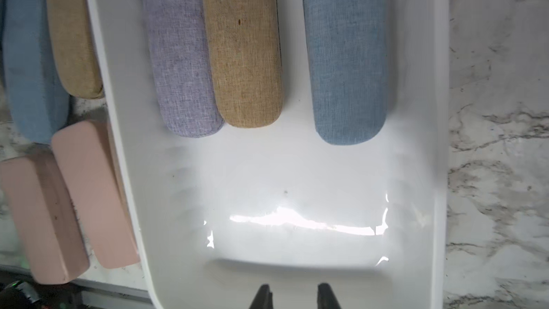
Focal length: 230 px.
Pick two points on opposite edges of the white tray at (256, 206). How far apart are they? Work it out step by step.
Physical size: about 25.0 cm
Opposite edges: (120, 164), (447, 164)
Size in the image = 447 - 120 = 327 px
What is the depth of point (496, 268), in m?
0.22
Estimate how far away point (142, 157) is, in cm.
21.1
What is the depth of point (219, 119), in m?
0.22
